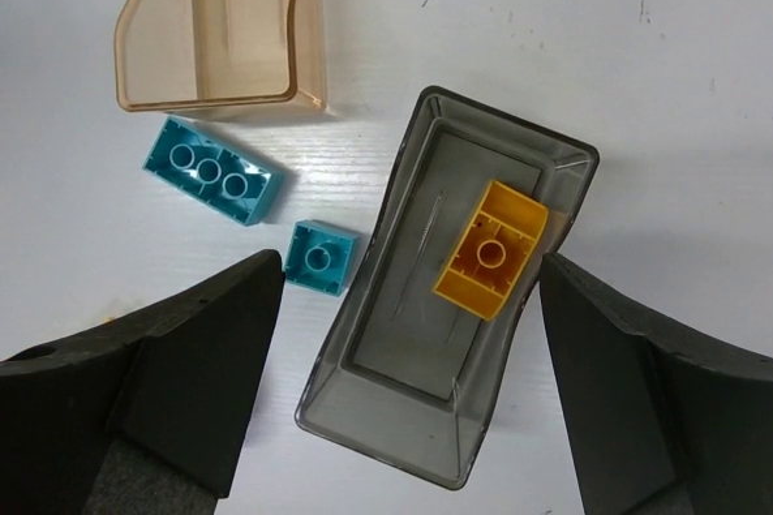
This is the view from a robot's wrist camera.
> If the two objects switched spots, which would shift left in the camera's view, the long teal brick at 211,170 or the orange-yellow brick at 493,250?
the orange-yellow brick
> Would packing the long teal brick at 211,170 away shrink the tally of items right of the gripper in the camera's view?
no
> After spinning the image a half circle, would the orange-tan bin at 222,7 lie right or left of centre?
right
> Would a gripper nudging the orange-tan bin at 222,7 straight to the image's closest side edge push it left or right?
left
